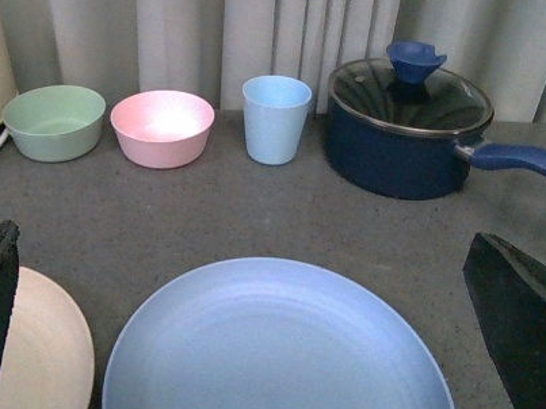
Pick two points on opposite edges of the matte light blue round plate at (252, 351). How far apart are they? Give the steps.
True span ≈ 21.4 cm
Opposite edges: (113, 351), (428, 351)
Apparent span = 428 - 113 = 315 px
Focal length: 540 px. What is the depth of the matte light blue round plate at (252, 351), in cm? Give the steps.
Distance from the camera = focal length * true span / apparent span = 540 * 21.4 / 315 = 36.7 cm
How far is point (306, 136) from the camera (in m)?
0.638
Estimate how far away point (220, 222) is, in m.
0.512
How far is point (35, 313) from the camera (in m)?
0.396
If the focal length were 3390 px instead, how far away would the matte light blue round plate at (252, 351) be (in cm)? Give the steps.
Distance from the camera = focal length * true span / apparent span = 3390 * 21.4 / 315 = 230.3 cm
